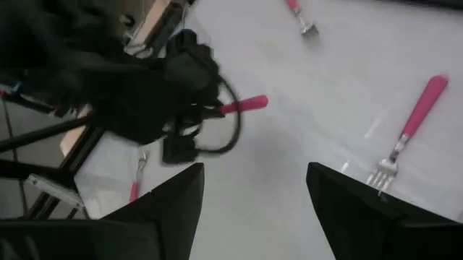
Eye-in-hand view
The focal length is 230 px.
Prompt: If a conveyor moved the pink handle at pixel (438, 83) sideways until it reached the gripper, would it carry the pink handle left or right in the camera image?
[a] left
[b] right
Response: [a]

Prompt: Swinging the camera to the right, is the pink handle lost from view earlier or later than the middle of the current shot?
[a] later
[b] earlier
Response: [a]

